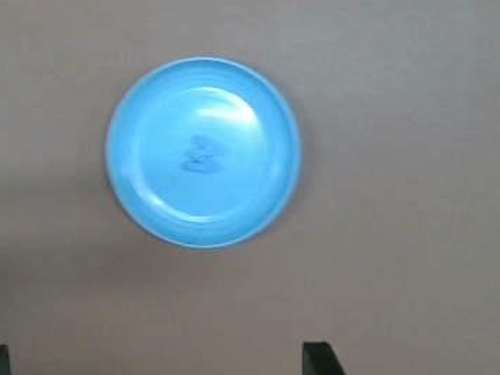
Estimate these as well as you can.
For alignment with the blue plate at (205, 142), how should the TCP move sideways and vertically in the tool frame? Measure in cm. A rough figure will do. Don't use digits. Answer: right by three centimetres / up by two centimetres
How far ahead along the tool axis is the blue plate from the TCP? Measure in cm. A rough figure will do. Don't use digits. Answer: forty-three centimetres
